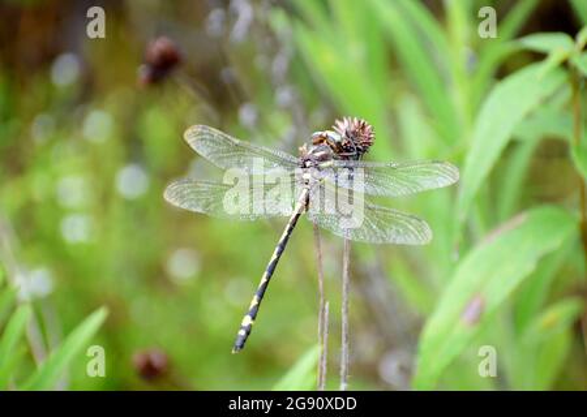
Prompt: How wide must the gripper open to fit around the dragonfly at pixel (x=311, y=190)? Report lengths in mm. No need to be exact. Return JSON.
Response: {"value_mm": 85}

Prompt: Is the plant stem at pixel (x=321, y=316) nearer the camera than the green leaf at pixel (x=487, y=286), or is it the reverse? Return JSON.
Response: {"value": "plant stem"}

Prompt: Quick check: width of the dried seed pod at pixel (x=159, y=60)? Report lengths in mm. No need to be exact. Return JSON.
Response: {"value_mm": 12}

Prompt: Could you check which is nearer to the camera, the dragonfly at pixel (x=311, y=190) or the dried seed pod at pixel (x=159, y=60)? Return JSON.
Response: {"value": "dragonfly"}

